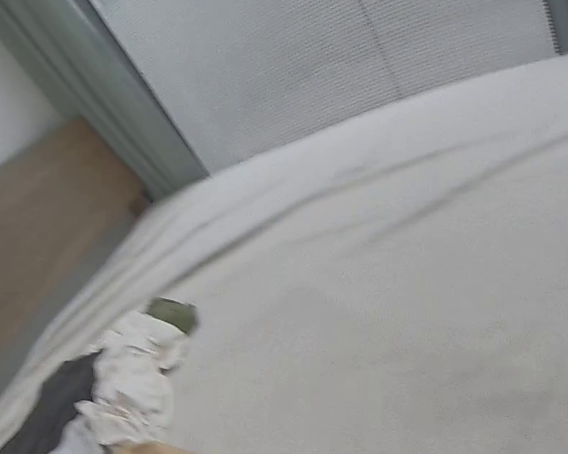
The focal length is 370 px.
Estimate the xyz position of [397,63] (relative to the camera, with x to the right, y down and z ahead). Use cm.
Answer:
(36.9, -55.4, 122.3)

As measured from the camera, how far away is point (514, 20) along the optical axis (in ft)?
3.47

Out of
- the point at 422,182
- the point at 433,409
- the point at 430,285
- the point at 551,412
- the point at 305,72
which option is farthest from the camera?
the point at 305,72

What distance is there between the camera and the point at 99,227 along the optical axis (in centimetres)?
127.6

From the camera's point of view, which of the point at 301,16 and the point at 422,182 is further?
the point at 301,16

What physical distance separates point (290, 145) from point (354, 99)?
0.29 metres

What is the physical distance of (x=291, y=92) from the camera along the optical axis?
1.36 metres

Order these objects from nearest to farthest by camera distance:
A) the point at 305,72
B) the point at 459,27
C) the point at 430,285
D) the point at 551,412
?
the point at 551,412
the point at 430,285
the point at 459,27
the point at 305,72

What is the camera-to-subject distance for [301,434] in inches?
12.67

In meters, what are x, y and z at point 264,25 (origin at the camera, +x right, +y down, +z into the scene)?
(-0.063, -0.693, 1.261)

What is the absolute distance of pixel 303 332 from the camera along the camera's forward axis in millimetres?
447

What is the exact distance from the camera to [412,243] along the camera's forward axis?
0.49 meters

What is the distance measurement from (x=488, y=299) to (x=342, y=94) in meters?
1.10

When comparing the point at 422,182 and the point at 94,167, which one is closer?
the point at 422,182

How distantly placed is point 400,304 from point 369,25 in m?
1.09

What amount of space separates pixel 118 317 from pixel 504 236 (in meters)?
0.74

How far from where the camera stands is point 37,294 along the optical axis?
0.98 meters

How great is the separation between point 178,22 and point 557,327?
145.9cm

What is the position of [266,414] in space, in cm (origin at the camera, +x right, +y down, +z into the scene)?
(-1.9, 19.8, 36.5)

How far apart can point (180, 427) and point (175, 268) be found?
0.45m

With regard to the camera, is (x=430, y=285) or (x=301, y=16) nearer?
(x=430, y=285)

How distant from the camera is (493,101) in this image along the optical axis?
0.79 m

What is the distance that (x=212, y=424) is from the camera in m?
0.39
